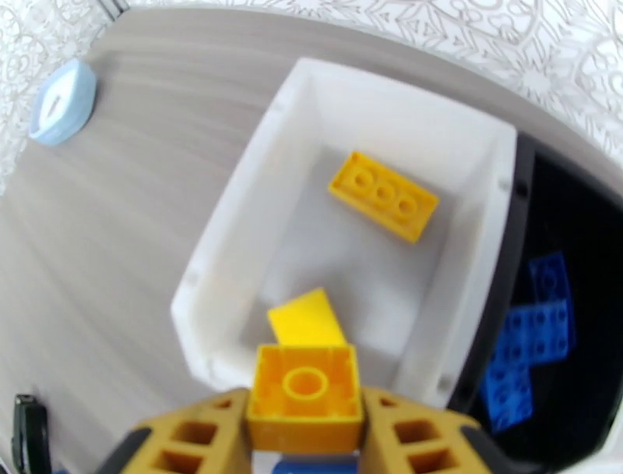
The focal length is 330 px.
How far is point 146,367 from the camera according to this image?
0.671ft

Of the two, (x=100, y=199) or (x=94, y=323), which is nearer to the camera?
(x=94, y=323)

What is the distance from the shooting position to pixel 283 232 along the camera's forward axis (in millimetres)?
208

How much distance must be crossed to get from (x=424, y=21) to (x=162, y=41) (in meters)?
0.281

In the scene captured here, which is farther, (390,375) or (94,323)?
(94,323)

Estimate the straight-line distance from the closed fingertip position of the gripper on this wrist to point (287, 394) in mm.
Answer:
12

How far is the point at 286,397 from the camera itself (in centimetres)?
8.3

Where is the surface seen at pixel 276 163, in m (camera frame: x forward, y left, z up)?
(0.156, 0.016, 0.037)

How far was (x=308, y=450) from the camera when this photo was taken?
3.14 inches

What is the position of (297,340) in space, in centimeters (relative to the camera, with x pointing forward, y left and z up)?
(16.4, 0.6, -5.2)

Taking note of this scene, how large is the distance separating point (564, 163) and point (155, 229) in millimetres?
272

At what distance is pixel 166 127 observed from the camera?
0.253 meters

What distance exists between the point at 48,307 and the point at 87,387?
0.090 meters

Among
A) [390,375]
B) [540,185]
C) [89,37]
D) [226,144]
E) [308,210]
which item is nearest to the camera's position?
[540,185]

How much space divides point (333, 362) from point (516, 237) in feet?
0.301

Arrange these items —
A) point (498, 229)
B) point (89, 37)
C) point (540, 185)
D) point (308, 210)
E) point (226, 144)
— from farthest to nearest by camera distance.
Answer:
point (89, 37) > point (226, 144) > point (308, 210) > point (540, 185) > point (498, 229)

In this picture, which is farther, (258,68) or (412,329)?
(258,68)

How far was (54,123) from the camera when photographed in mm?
240

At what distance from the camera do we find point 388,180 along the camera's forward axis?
200mm

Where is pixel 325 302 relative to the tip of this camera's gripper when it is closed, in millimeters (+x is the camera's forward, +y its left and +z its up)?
(77, -6, 16)

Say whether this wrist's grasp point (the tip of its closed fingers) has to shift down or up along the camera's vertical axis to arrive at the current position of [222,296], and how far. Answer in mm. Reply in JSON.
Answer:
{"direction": "up", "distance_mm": 20}

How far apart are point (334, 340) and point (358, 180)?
99 mm

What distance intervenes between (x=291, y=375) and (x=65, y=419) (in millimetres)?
289

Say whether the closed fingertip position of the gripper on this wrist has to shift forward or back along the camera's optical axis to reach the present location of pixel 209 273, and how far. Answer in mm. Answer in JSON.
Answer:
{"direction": "forward", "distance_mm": 44}

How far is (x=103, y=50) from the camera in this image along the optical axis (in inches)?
12.29

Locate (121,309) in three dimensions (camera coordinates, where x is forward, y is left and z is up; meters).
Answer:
(0.218, 0.146, -0.054)

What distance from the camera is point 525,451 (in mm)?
136
